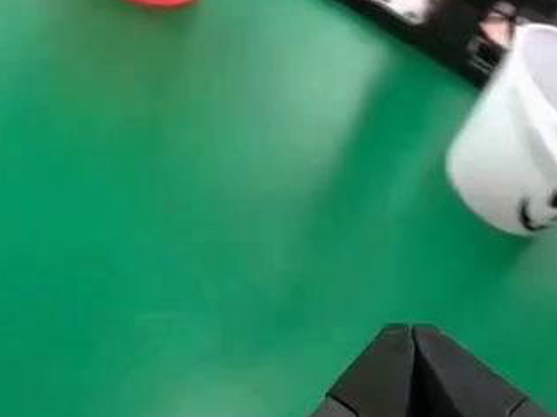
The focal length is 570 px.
Estimate the true distance between the white bucket at pixel (547, 135) and the spot at pixel (276, 287). Give it in centimetres. Answer in JSON.
Answer:
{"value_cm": 21.0}
what's the real distance the spot at pixel (290, 234) to the spot at pixel (515, 80)
Give it in centimetres. Answer in JSON.
Answer:
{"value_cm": 19.2}
I'd like the distance from the camera to the white bucket at pixel (547, 135). Give it in centimetres. Answer in JSON.
Answer:
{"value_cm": 37.5}
How far off is the spot at pixel (494, 384) from whoever took this picture, in centimetres? Answer in JSON.
Answer:
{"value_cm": 7.3}
Estimate the real-world distance between the spot at pixel (287, 198) and the spot at pixel (312, 122). Give it in centimetres. Answer in JSON.
Answer:
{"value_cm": 8.4}
Determine whether the spot at pixel (312, 122) is positioned farther from the camera than the spot at pixel (276, 287). Answer in JSON.
Answer:
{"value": true}
